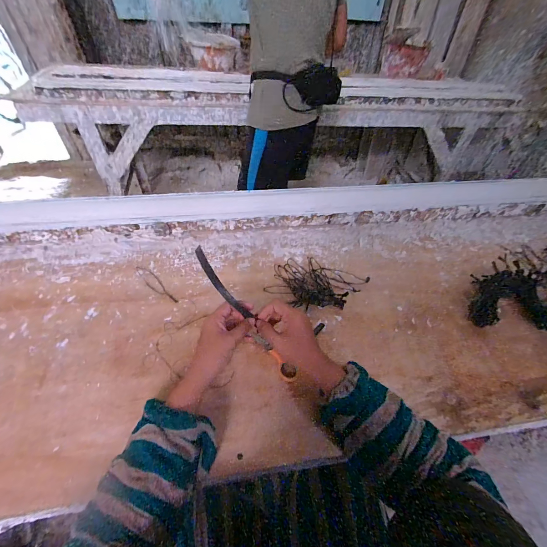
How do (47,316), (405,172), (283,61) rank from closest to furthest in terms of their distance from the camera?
(47,316) → (283,61) → (405,172)

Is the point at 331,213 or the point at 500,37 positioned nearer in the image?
the point at 331,213

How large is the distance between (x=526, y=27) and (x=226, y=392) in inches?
93.90

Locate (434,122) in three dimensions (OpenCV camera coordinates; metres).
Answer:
(0.848, -0.793, 1.514)

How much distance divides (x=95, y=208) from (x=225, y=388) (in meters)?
0.507

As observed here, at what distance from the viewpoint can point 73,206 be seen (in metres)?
0.644

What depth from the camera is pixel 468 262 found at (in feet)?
2.206

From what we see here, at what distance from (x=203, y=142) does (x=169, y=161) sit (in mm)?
317

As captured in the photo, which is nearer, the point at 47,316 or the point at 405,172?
the point at 47,316

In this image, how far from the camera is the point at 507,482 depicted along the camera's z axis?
1155 millimetres

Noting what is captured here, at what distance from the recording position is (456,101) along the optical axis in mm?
1430

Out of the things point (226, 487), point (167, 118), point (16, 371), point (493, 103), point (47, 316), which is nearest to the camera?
point (226, 487)

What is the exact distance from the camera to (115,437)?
1.309 ft

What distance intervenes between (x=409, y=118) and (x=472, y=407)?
4.906ft

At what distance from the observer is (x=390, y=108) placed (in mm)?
1421

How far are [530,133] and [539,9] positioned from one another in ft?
1.958

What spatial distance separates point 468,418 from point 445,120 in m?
1.577

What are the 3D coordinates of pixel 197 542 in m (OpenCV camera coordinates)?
(-0.087, 0.307, 0.329)

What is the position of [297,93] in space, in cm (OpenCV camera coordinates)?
(8.6, -63.7, 102.2)

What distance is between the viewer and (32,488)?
1.165 feet

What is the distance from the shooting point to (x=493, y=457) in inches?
46.61

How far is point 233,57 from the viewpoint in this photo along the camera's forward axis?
1.846 meters

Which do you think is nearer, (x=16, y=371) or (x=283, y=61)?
(x=16, y=371)
